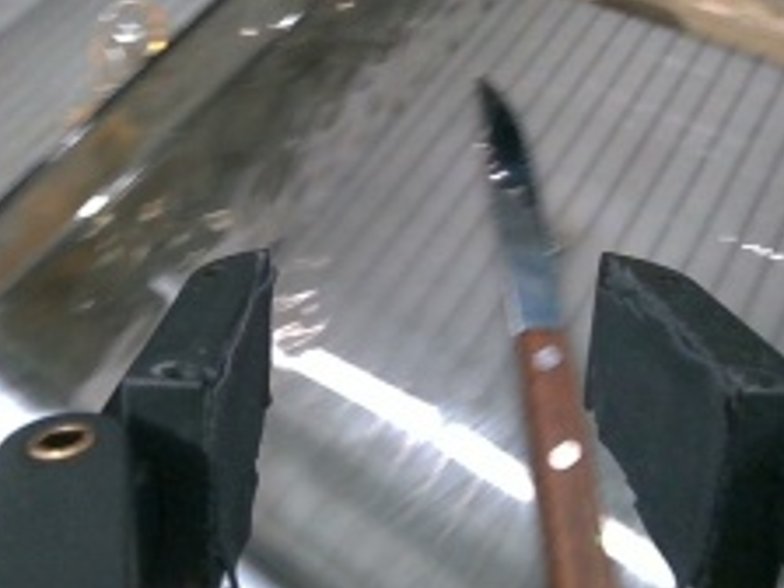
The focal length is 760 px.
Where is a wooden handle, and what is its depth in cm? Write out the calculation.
Location: (554, 432)
Edges: (539, 508), (598, 497)
Size in pixels = √((598 - 539)² + (508 - 497)²) = 60 px
True size ≈ 1.5 cm
Depth = focal length × true size / size in pixels = 760 × 1.5 / 60 = 19.0 cm
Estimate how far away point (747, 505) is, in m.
0.07
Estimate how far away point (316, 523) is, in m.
0.20
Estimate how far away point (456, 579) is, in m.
0.19
